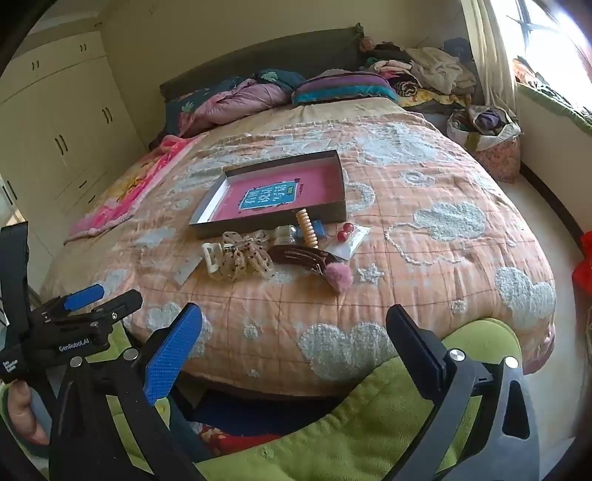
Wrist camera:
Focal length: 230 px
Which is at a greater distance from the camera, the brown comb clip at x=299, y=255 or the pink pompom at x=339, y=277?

Looks like the brown comb clip.

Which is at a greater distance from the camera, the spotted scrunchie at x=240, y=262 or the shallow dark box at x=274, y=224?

Looks like the shallow dark box.

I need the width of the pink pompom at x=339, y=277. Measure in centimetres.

4.1 cm or so.

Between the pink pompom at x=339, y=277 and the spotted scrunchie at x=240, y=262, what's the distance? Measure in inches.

That's roughly 5.7 in.

